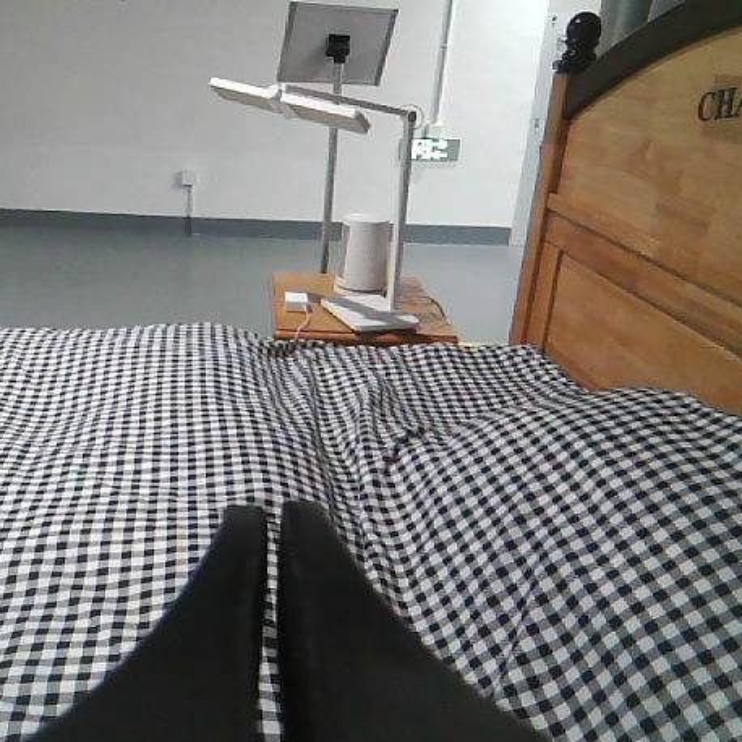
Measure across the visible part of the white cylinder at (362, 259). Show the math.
Actual span ~ 18.6 cm
Edge pixels: (360, 292), (367, 215)
Span in pixels = sqrt((367 - 360)**2 + (292 - 215)**2) = 77 px
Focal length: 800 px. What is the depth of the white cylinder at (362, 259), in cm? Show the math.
Depth = focal length * actual span / span in pixels = 800 * 18.6 / 77 = 193.2 cm
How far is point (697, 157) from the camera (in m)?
1.026
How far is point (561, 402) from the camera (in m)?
0.963
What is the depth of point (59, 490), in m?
0.898
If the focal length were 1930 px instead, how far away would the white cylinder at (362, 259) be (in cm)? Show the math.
Depth = focal length * actual span / span in pixels = 1930 * 18.6 / 77 = 466.2 cm
